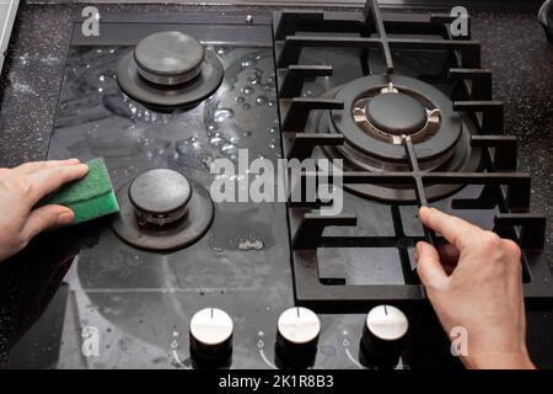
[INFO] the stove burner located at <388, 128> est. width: 15.4 centimetres
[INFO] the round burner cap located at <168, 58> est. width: 6.4 centimetres
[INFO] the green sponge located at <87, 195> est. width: 6.1 centimetres
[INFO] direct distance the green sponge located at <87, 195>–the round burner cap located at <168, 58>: 17.2 centimetres
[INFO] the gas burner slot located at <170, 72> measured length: 9.9 centimetres
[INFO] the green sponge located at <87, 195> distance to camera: 89.4 centimetres
